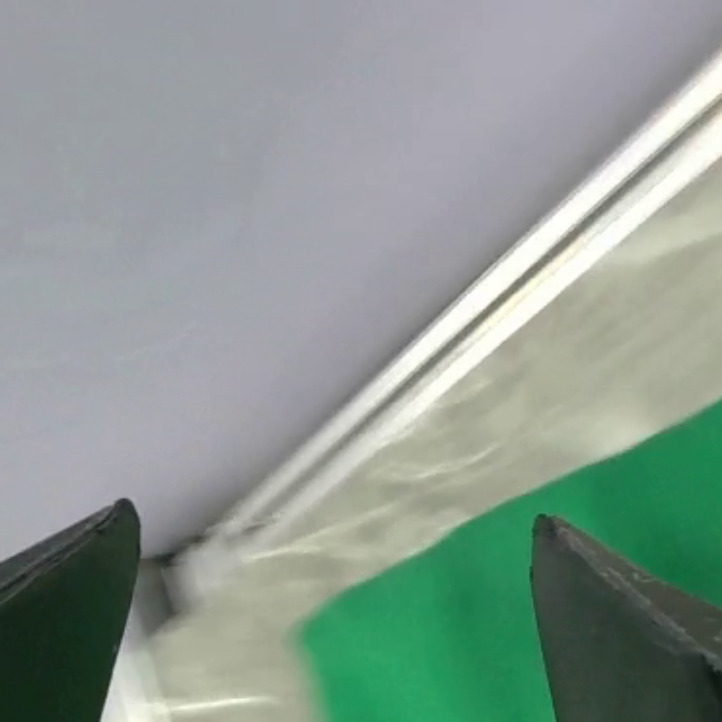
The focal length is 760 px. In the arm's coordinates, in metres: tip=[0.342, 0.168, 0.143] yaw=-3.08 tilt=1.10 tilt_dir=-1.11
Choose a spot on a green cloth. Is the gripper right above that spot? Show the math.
Green cloth: at (425, 656)
Going straight down, the gripper lands at: (595, 520)
Error right in the picture ≈ -0.065 m
Error up in the picture ≈ -0.052 m
Picture right, in the arm's axes = (cos(yaw), sin(yaw)) = (cos(-3.08), sin(-3.08)) = (-0.998, -0.062)
Picture up, in the arm's axes = (-sin(yaw), cos(yaw)) = (0.062, -0.998)
Move = error right * picture right + error up * picture up = -0.065 * (-0.998, -0.062) + (-0.052) * (0.062, -0.998) = (0.062, 0.056) m
New position = tip + move = (0.342, 0.168) + (0.062, 0.056) = (0.404, 0.224) m
Length of the move = sqrt(0.062^2 + 0.056^2) = 0.084 m
Lined up (within 0.02 m)? 0.084 >= 0.02, so no
